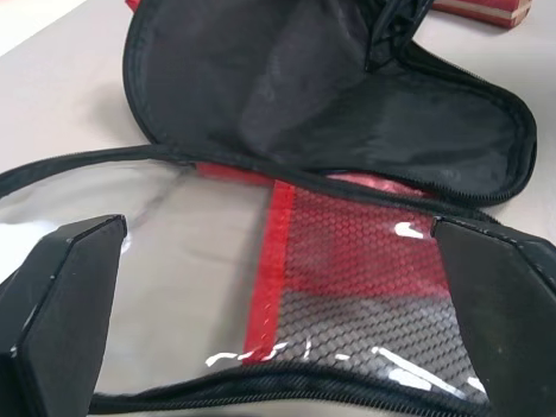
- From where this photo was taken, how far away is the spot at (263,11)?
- 12.6 inches
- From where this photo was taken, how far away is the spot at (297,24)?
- 12.9 inches
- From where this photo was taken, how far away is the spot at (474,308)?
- 3.6 inches
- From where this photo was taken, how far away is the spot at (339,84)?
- 13.2 inches
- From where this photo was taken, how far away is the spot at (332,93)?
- 13.0 inches
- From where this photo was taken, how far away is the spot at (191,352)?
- 8.0 inches
